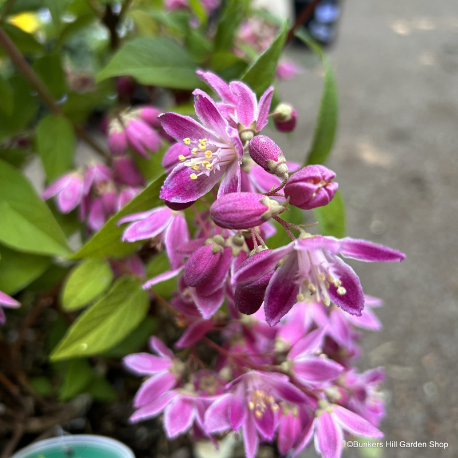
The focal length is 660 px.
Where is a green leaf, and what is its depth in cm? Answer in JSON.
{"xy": [323, 110], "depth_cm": 13.6}
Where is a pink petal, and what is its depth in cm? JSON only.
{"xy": [281, 291], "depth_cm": 9.5}
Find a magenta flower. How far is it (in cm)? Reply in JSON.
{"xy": [313, 273], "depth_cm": 9.8}
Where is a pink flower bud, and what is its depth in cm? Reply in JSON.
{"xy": [244, 210], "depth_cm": 9.4}
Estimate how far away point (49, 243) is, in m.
0.13
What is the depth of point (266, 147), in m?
0.10
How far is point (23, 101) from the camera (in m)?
0.17
